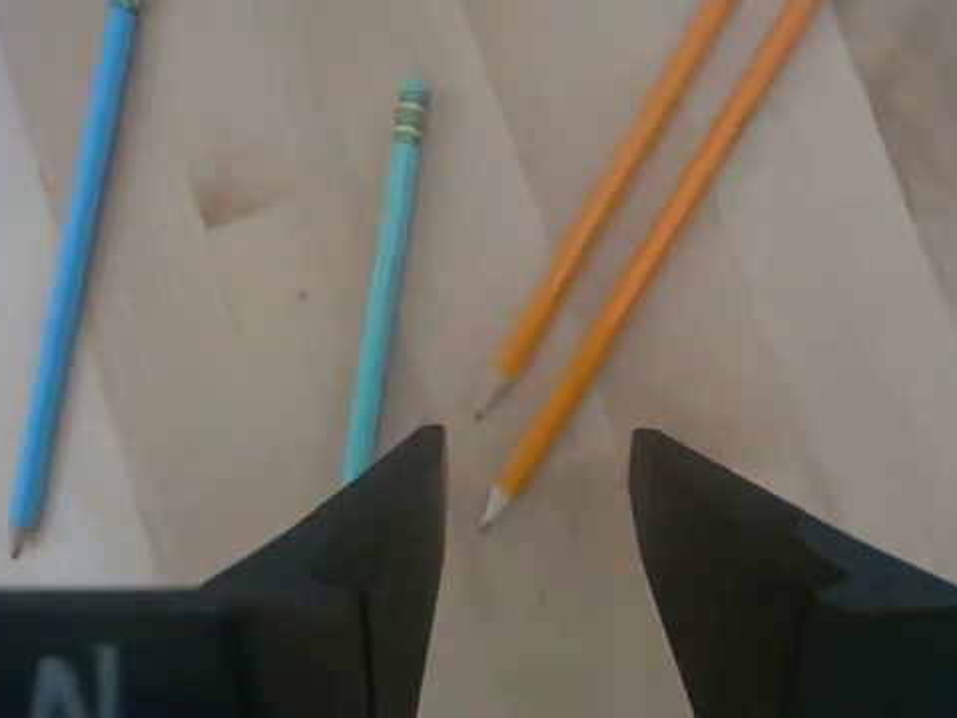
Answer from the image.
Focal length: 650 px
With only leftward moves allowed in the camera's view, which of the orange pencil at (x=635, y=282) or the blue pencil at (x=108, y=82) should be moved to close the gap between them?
the orange pencil

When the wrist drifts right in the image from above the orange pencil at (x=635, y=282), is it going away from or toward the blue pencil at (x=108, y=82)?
away from

